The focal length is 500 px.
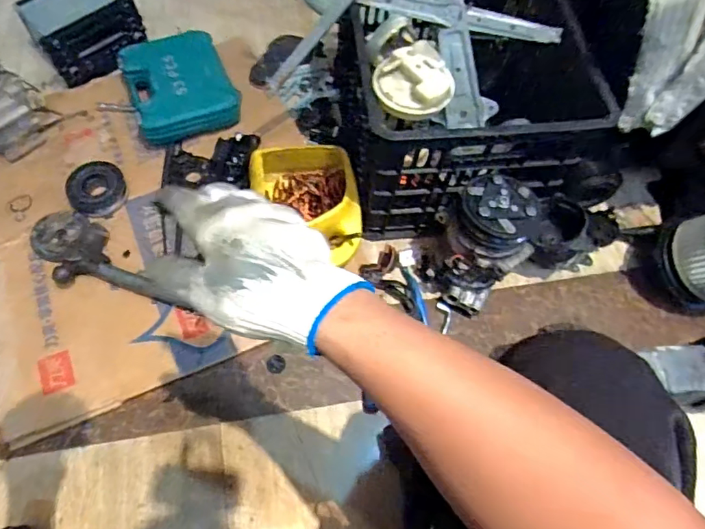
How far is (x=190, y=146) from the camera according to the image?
0.986 metres

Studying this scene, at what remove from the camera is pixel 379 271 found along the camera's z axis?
88.9cm

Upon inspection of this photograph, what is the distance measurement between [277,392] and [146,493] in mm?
236

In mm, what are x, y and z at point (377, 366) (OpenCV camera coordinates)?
(14, 59, 294)

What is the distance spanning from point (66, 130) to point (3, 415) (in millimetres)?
586

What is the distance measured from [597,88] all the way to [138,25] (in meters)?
0.928

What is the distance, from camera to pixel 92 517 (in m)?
0.691

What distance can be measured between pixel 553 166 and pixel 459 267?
0.230m

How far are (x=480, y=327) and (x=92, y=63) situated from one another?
96.0 centimetres

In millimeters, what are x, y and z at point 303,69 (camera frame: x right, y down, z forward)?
(-112, -434, 1117)

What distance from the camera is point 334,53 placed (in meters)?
1.165

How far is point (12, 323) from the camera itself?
0.784 m

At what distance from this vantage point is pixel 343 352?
293 mm

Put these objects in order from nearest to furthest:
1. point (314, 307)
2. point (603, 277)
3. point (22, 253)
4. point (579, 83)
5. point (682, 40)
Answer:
1. point (314, 307)
2. point (682, 40)
3. point (579, 83)
4. point (22, 253)
5. point (603, 277)

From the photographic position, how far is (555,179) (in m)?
0.837

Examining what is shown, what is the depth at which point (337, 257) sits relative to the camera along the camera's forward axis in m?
0.860

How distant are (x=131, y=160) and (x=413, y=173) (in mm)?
571

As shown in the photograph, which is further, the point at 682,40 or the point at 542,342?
the point at 682,40

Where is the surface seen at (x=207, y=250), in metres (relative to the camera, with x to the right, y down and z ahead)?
(-0.090, -0.009, 0.309)

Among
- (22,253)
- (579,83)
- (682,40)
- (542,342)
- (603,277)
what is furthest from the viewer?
(603,277)

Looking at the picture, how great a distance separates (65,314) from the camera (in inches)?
31.90

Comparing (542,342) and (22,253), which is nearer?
(542,342)

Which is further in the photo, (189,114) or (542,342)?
(189,114)
